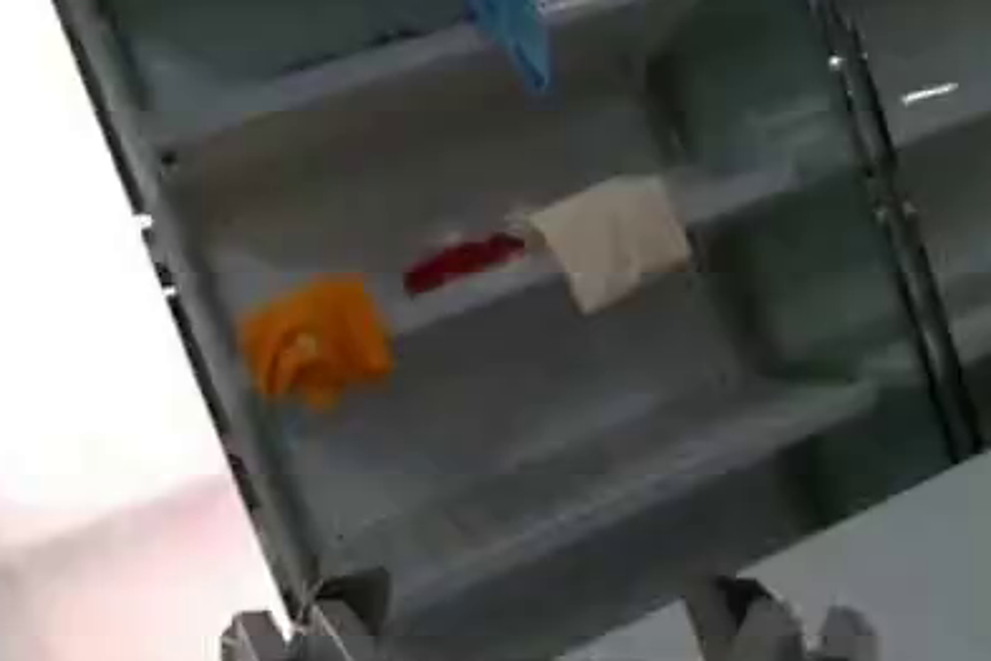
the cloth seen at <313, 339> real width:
174 mm
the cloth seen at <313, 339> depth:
1084 mm
